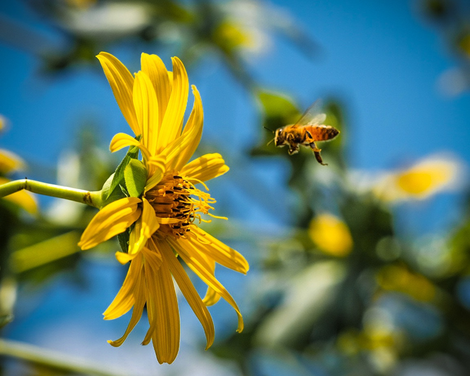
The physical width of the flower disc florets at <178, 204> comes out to 13 mm.
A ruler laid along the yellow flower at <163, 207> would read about 58 mm.
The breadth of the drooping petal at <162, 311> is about 6 mm.
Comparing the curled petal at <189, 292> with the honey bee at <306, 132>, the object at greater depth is the honey bee.
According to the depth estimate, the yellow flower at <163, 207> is 149 mm from the camera.
